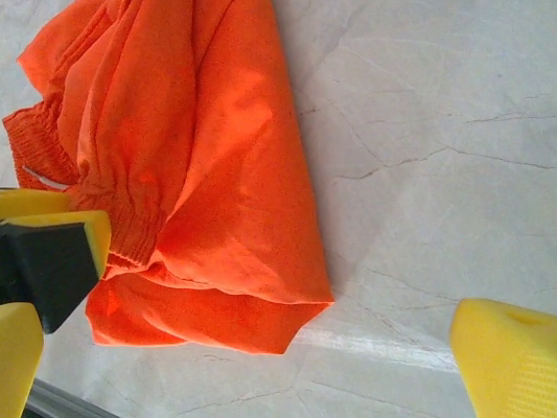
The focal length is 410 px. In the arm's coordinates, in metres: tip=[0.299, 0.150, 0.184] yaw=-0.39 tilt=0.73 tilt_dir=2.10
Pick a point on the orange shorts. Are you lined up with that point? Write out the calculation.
Orange shorts: pixel (211, 125)
Where the gripper would land if lowered straight down: (419, 218)
Offset right in the picture ≈ -0.119 m
Offset up in the picture ≈ 0.056 m
Picture right, in the arm's axes = (cos(yaw), sin(yaw)) = (cos(-0.39), sin(-0.39)) = (0.925, -0.380)
Picture up, in the arm's axes = (-sin(yaw), cos(yaw)) = (0.380, 0.925)
Move = offset right × picture right + offset up × picture up = -0.119 × (0.925, -0.380) + 0.056 × (0.380, 0.925) = (-0.089, 0.097) m
New position = tip + move = (0.299, 0.150) + (-0.089, 0.097) = (0.210, 0.247) m
Length of the move = √((-0.089)² + 0.097²) = 0.132 m
Lined up (within 0.02 m)? 0.132 ≥ 0.02, so no
